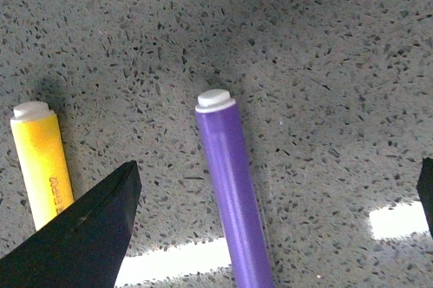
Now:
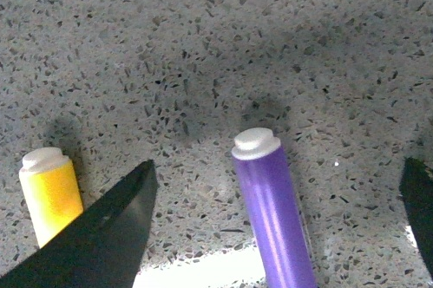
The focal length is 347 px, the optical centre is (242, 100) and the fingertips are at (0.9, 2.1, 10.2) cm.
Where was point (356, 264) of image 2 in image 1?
[294, 207]
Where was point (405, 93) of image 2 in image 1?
[337, 66]
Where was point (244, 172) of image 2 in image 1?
[205, 126]
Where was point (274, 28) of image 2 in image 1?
[234, 7]
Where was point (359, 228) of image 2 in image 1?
[298, 177]
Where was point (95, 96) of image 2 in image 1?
[79, 59]
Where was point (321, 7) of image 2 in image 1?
out of view
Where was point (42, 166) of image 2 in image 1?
[30, 116]
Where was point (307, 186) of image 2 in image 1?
[257, 141]
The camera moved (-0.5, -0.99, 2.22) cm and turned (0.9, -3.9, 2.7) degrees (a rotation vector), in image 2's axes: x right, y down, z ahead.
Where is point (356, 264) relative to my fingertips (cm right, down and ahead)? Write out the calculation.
Match in image 1: (294, 207)
Lens distortion: small
Corrected for the turn = (294, 207) rotated by (-0.9, 3.9, -2.7) degrees = (324, 211)
Disparity in y = 211 - 264 = -53 px
Pixels from centre = 211 - 100 = 111 px
Depth = (focal length * move down - pixels from centre * move ahead) / disparity = (347 * (-0.99) - 111 * 2.22) / (-53) = (-343.53 - 246.42) / (-53) = -589.95 / (-53) = 11.1 cm
Right of the camera = (x - centre x) * depth / focal length = (356 - 242) * 11.1 / 347 = 3.6 cm
Down from the camera = (y - centre y) * depth / focal length = (264 - 100) * 11.1 / 347 = 5.2 cm
From the fingertips = (right, down, depth) - fingertips = (3.6, 5.2, 11.1) - (0.9, 2.1, 10.2) = (2.7, 3.1, 0.9) cm
Would closing now pinch that exact spot? no
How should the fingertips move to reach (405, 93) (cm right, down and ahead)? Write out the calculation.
Match in image 1: (337, 66)
Lens distortion: small
Corrected for the turn = (337, 66) rotated by (-0.9, 3.9, -2.7) degrees = (361, 66)
Disparity in x = 361 - 405 = -44 px
Pixels from centre = 361 - 242 = 119 px
Depth = (focal length * move right - pixels from centre * move ahead) / disparity = (347 * (-0.5) - 119 * 2.22) / (-44) = (-173.5 - 264.18) / (-44) = -437.68 / (-44) = 9.9 cm
Right of the camera = (x - centre x) * depth / focal length = (405 - 242) * 9.9 / 347 = 4.7 cm
Down from the camera = (y - centre y) * depth / focal length = (93 - 100) * 9.9 / 347 = -0.2 cm
From the fingertips = (right, down, depth) - fingertips = (4.7, -0.2, 9.9) - (0.9, 2.1, 10.2) = (3.8, -2.3, -0.3) cm
Would closing now pinch that exact spot? no
